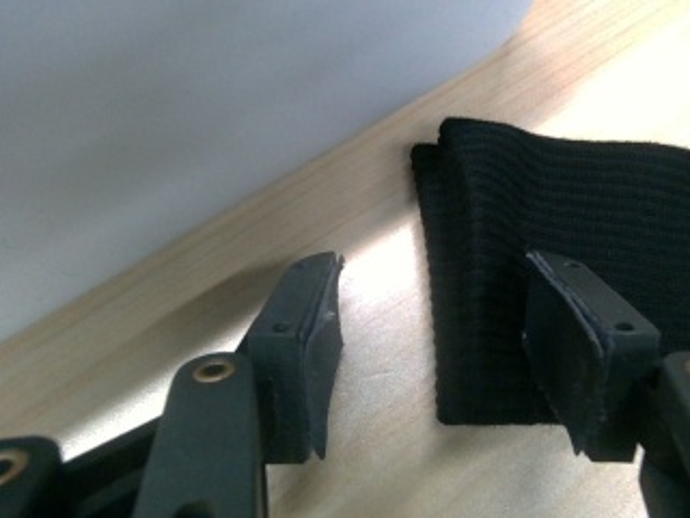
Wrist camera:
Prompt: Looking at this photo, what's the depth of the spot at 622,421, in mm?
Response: It's roughly 66 mm from the lens.

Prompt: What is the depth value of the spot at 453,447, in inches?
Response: Its depth is about 4.1 in.

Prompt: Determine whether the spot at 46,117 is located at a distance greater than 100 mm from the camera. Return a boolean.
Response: false

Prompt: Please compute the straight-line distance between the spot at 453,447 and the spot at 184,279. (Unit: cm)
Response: Best guess: 7.5 cm.

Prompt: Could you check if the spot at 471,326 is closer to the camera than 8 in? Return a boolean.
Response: true

